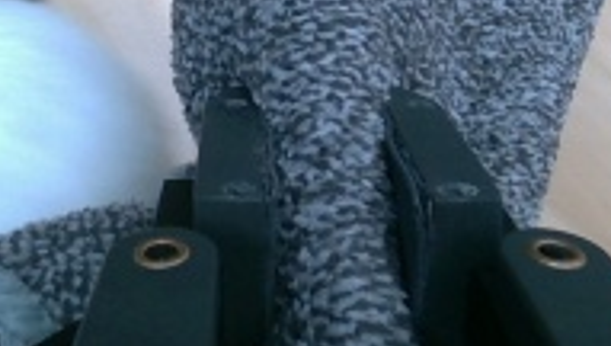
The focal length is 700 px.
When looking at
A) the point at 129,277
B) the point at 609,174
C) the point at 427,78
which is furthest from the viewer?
the point at 609,174

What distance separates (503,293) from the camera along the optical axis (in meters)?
0.070

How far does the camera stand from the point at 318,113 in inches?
3.60

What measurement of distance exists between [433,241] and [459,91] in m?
0.056

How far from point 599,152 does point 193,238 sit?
8.53 inches

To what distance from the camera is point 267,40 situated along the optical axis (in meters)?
0.099

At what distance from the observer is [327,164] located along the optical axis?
8.8 centimetres

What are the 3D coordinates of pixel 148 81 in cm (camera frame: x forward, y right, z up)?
(24.7, -5.7, 3.3)

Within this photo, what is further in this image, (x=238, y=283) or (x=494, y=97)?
(x=494, y=97)

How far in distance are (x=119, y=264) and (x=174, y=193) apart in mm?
21

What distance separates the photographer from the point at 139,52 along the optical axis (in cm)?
25.0

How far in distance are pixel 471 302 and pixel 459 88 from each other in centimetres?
5.8

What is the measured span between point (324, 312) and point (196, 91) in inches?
1.95

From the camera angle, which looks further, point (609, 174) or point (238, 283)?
point (609, 174)

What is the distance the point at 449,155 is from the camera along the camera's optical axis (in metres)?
0.084

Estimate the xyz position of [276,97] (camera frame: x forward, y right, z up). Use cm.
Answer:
(9.4, -0.4, 1.0)

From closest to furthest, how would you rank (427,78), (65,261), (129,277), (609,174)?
(129,277) → (65,261) → (427,78) → (609,174)

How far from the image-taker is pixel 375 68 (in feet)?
0.317

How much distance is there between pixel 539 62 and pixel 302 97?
6.6 centimetres

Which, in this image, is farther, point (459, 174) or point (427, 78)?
point (427, 78)

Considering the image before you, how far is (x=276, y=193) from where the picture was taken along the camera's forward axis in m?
0.088

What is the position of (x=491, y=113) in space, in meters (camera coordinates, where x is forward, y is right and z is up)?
(0.129, 0.034, 0.011)

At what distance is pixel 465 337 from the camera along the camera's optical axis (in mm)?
81
